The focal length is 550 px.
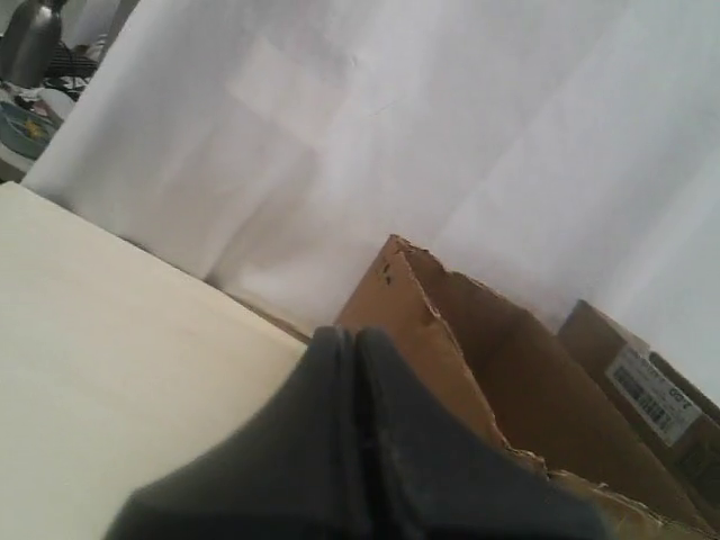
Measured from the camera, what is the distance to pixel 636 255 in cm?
72.1

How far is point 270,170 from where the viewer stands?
2.117ft

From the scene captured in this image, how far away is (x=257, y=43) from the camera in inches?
23.23

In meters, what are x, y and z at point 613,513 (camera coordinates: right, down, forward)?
(0.154, 0.161, 0.336)

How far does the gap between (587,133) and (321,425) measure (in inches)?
26.52

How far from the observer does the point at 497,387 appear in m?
0.640

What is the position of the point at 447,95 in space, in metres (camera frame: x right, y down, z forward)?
(0.103, -0.172, 0.637)

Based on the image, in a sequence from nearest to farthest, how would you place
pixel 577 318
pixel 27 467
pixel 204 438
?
1. pixel 27 467
2. pixel 204 438
3. pixel 577 318

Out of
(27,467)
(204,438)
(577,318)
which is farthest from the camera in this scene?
(577,318)

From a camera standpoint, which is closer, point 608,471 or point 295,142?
point 608,471

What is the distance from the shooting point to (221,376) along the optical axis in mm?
547

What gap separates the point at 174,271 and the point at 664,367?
580 mm

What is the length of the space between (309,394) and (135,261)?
0.609 m

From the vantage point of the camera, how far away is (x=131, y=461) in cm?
40.1

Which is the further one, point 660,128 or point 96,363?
point 660,128

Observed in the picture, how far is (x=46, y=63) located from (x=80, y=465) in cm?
78.6

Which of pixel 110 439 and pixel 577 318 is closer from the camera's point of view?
pixel 110 439

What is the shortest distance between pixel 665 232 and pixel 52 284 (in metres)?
0.707

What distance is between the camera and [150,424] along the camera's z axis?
44.1cm

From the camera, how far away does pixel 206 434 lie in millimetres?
466

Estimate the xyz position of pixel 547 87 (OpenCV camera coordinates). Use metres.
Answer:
(0.220, -0.183, 0.647)

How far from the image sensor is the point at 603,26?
24.86 inches

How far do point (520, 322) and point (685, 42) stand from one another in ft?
1.228
